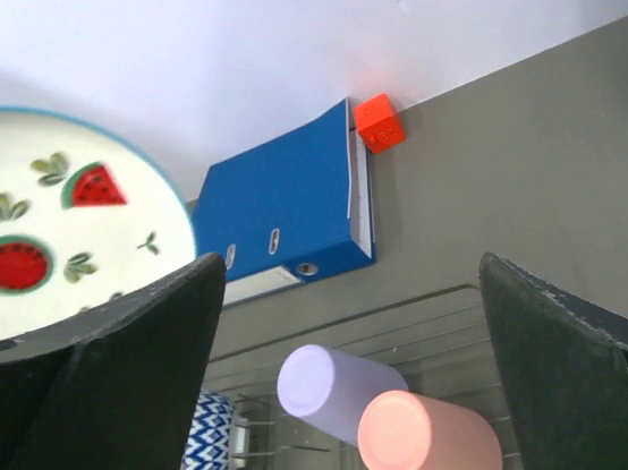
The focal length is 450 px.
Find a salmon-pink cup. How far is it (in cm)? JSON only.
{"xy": [409, 430], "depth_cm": 31.6}
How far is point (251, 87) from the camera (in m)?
0.715
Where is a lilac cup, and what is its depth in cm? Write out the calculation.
Position in the image: (325, 385)
Opposite edges: (320, 428), (355, 357)
Size in the image = √((355 - 320)² + (428 - 357)²) = 79 px
True size ≈ 6.6 cm
Distance = focal length × true size / size in the image = 450 × 6.6 / 79 = 37.6 cm
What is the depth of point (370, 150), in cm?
72.4
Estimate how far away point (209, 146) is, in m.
0.816
